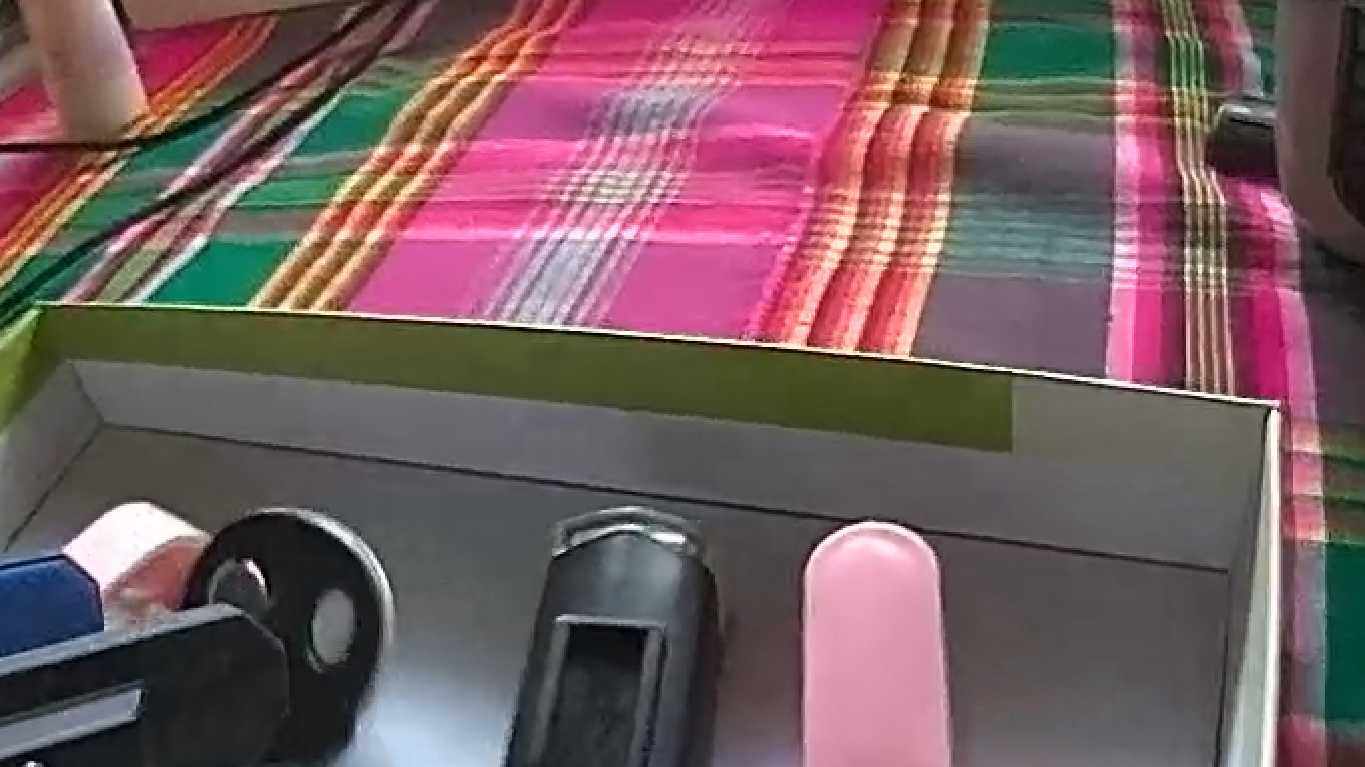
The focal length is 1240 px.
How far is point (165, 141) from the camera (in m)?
0.350
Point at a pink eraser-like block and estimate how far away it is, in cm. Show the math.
Position in the image: (870, 601)
Opposite edges: (801, 710), (948, 710)
Size in pixels = 948 - 801 = 147 px
Actual size ≈ 1.8 cm
Distance = focal length * actual size / size in pixels = 1240 * 1.8 / 147 = 15.2 cm
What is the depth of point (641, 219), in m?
0.274
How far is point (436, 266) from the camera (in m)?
0.270
